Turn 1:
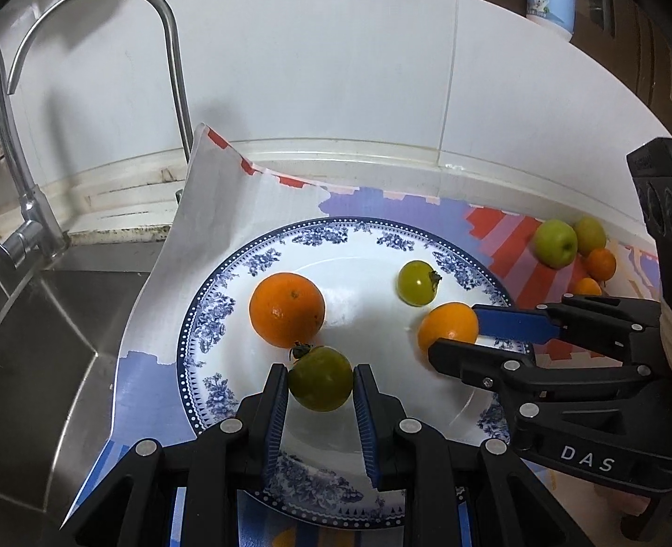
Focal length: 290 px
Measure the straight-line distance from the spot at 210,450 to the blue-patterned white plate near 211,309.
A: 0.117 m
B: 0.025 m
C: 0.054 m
A
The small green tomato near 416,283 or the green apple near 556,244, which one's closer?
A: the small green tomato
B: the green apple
A
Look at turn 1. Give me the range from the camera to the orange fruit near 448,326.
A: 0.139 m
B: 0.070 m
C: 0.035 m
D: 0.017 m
A
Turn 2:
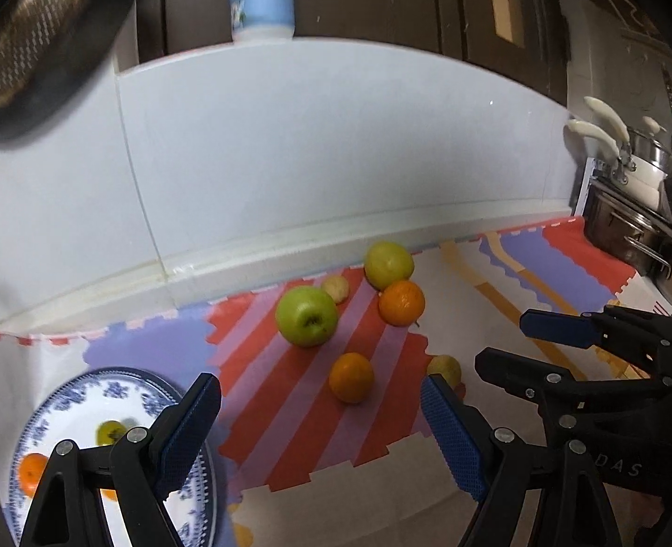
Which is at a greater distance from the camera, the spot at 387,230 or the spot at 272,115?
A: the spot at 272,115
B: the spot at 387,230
B
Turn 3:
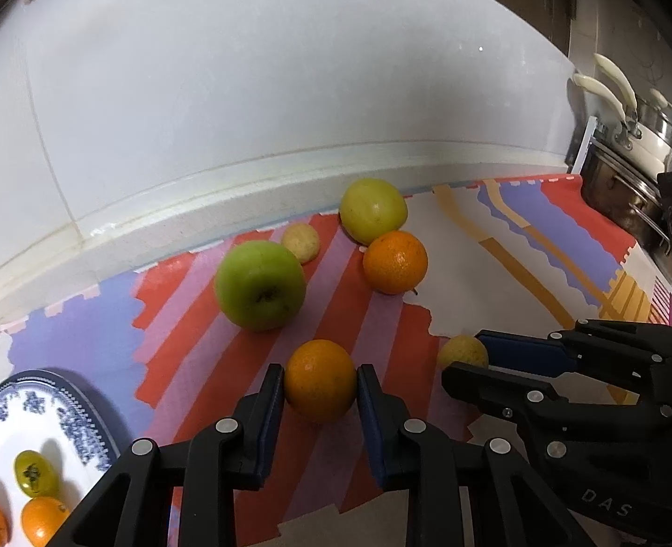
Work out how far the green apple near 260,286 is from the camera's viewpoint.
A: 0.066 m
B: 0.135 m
B
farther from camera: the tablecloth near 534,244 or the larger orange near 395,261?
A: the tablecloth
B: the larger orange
A
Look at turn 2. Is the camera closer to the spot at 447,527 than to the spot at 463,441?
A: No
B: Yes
A
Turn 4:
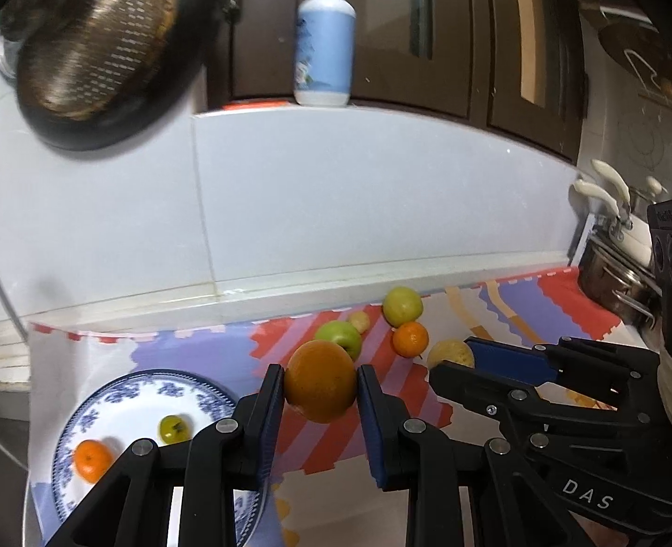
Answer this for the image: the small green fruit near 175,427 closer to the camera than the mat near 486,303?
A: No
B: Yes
B
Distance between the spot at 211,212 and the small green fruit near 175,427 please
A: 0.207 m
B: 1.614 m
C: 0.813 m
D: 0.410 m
A
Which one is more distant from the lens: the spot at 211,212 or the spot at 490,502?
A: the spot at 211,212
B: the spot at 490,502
A
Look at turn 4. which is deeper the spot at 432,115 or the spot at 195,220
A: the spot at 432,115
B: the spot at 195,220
A
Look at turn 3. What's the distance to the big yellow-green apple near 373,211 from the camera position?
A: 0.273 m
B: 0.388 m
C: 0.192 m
C
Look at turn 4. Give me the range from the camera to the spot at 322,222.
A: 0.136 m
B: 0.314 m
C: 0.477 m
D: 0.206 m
B
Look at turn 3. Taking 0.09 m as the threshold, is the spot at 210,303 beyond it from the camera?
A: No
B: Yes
B
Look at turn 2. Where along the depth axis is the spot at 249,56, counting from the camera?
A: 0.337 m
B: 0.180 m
B
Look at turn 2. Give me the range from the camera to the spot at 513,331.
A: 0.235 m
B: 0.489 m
A
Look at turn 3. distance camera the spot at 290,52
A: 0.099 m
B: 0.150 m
B
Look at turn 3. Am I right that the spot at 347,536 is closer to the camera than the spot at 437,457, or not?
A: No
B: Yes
A
